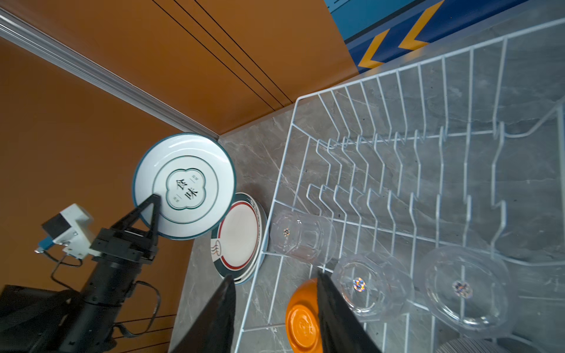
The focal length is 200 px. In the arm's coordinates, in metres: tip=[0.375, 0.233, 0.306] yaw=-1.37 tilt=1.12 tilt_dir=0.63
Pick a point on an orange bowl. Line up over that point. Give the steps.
Orange bowl: pixel (301, 322)
Going straight down, the gripper lands at: (381, 283)
Gap right in the picture: about -0.130 m
Gap up in the picture: about -0.047 m
Picture right, in the arm's axes = (cos(yaw), sin(yaw)) = (cos(-1.37), sin(-1.37)) = (0.199, -0.980)
Picture up, in the arm's axes = (-sin(yaw), cos(yaw)) = (0.980, 0.199)
Move = gap right * picture right + gap up * picture up = -0.130 * (0.199, -0.980) + (-0.047) * (0.980, 0.199) = (-0.072, 0.118) m
Goal = tip + move = (0.375, 0.233) + (-0.072, 0.118) = (0.303, 0.351) m
Length of the move = sqrt((-0.072)^2 + 0.118^2) = 0.138 m
Already lined up (within 0.02 m)? 0.138 >= 0.02, so no
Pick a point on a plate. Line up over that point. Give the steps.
Plate: pixel (185, 169)
Going straight down, the gripper lands at: (381, 283)
Gap right in the picture: about -0.268 m
Gap up in the picture: about 0.177 m
Picture right, in the arm's axes = (cos(yaw), sin(yaw)) = (cos(-1.37), sin(-1.37)) = (0.199, -0.980)
Picture up, in the arm's axes = (-sin(yaw), cos(yaw)) = (0.980, 0.199)
Move = gap right * picture right + gap up * picture up = -0.268 * (0.199, -0.980) + 0.177 * (0.980, 0.199) = (0.120, 0.298) m
Goal = tip + move = (0.375, 0.233) + (0.120, 0.298) = (0.495, 0.531) m
Length of the move = sqrt(0.120^2 + 0.298^2) = 0.321 m
Already lined up (within 0.02 m)? 0.321 >= 0.02, so no
